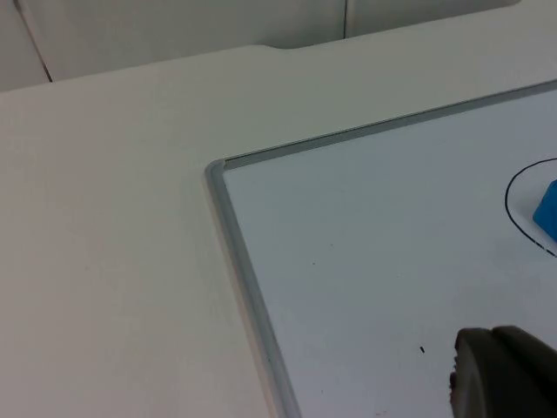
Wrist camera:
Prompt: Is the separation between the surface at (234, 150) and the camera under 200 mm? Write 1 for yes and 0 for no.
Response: 0

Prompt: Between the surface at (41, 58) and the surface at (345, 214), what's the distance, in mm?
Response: 419

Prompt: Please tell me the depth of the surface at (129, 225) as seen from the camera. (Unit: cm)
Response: 51.1

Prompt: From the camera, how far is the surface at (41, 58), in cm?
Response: 64.6

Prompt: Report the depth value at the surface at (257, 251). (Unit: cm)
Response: 48.5

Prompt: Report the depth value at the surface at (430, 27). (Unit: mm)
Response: 740

